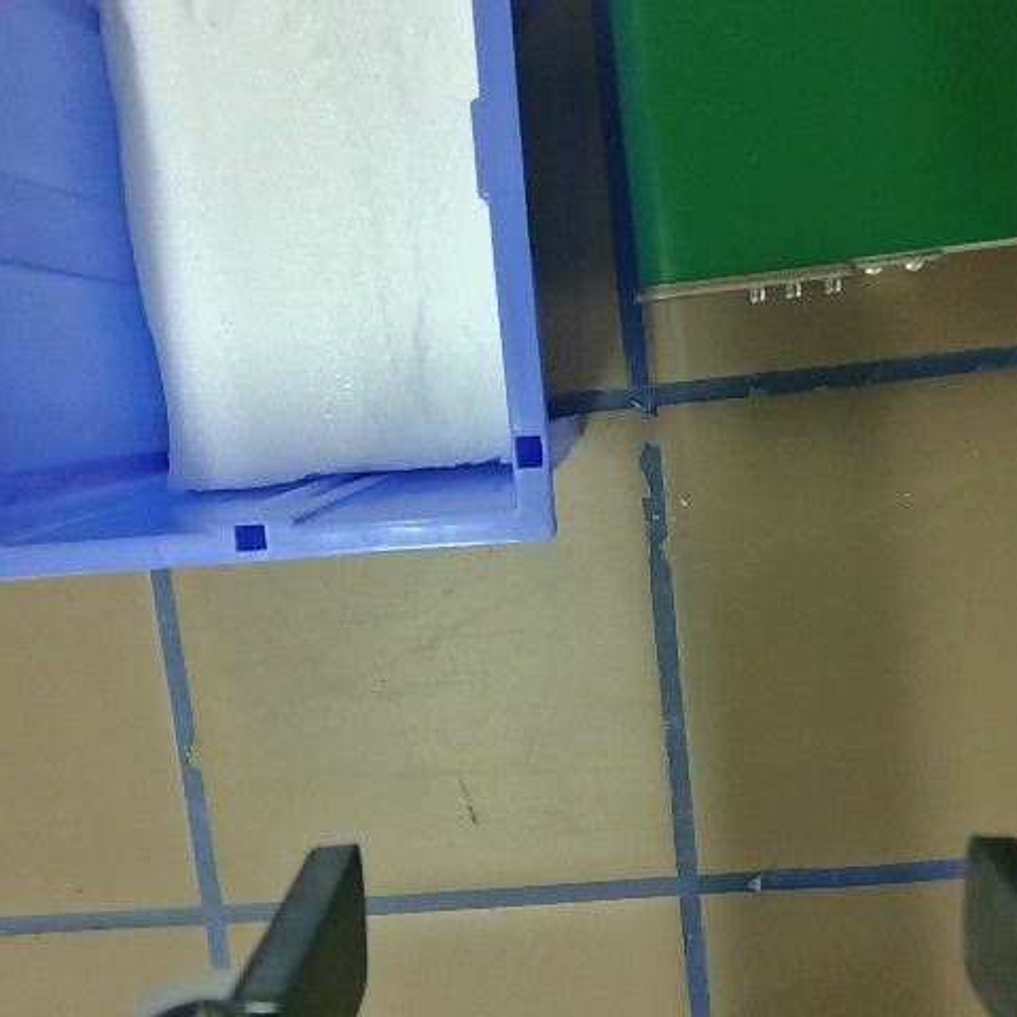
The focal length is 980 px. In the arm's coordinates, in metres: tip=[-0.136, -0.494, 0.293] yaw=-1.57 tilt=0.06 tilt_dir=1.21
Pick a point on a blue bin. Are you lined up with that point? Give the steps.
Blue bin: at (45, 348)
Going straight down, the gripper lands at: (647, 575)
Error right in the picture ≈ -0.222 m
Error up in the picture ≈ 0.103 m
Picture right, in the arm's axes = (cos(yaw), sin(yaw)) = (cos(-1.57), sin(-1.57)) = (0.001, -1.000)
Picture up, in the arm's axes = (-sin(yaw), cos(yaw)) = (1.000, 0.001)
Move = error right * picture right + error up * picture up = -0.222 * (0.001, -1.000) + 0.103 * (1.000, 0.001) = (0.103, 0.222) m
Goal = tip + move = (-0.136, -0.494) + (0.103, 0.222) = (-0.033, -0.272) m
Length of the move = sqrt(0.103^2 + 0.222^2) = 0.245 m
Lined up (within 0.02 m)? 0.245 >= 0.02, so no
